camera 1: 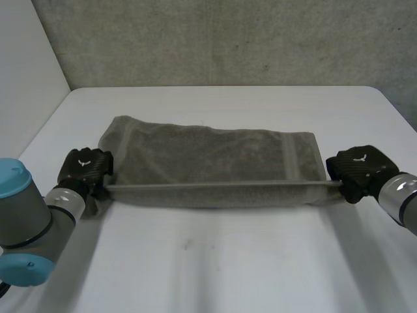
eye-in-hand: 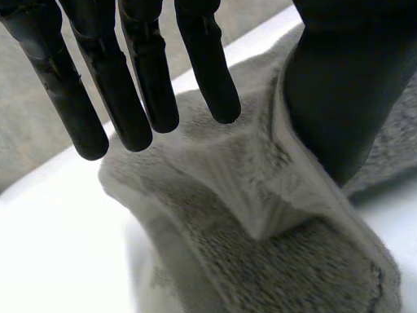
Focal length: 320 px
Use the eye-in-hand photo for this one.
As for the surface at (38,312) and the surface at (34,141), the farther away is the surface at (34,141).
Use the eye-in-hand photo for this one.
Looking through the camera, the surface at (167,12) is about 62 centimetres away.
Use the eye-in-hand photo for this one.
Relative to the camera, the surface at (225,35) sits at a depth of 67 centimetres.
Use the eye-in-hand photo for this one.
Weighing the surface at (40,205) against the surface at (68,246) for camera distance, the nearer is the surface at (68,246).
